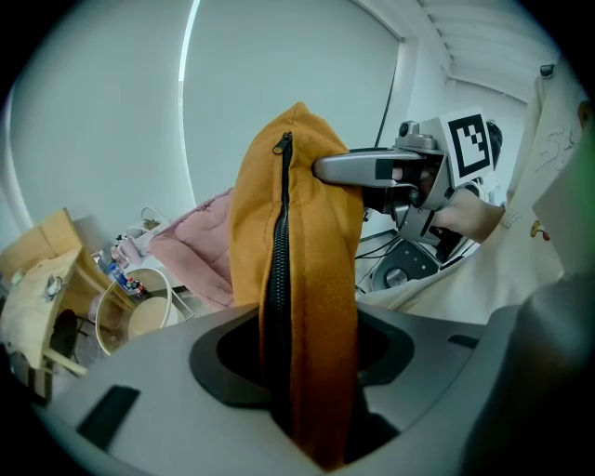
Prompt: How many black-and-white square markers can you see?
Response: I can see one black-and-white square marker.

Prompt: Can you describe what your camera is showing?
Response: An orange zippered pouch stands upright close to my camera, with a hand-held gripper touching it from the right and a pink seat, wooden furniture and a pale wall behind.

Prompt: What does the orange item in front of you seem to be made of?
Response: It seems to be made of fabric.

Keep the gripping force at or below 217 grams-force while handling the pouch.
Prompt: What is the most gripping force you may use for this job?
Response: I may use at most 217 grams-force.

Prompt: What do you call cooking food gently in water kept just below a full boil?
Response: Simmering

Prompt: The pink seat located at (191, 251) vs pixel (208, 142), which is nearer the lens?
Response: The pink seat located at (191, 251)

